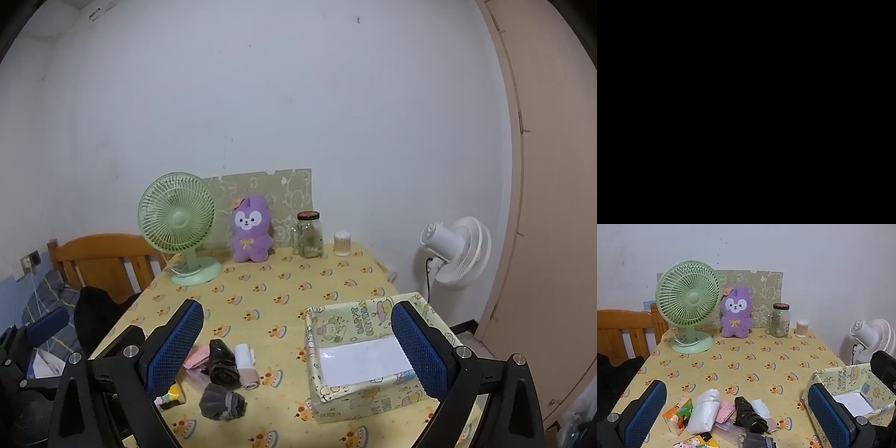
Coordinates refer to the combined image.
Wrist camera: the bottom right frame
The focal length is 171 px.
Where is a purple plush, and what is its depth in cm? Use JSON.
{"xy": [736, 313], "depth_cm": 71.1}
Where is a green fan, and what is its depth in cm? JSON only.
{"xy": [688, 311], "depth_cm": 51.1}
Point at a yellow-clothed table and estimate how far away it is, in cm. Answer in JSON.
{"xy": [750, 361], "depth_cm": 56.7}
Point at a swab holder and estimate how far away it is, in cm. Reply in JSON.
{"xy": [801, 328], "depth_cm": 73.3}
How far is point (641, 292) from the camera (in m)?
0.745
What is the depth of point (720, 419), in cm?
30.6
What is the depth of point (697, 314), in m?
0.540
